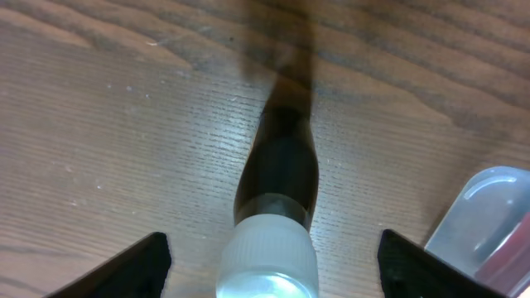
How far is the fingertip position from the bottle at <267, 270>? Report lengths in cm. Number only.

2.8

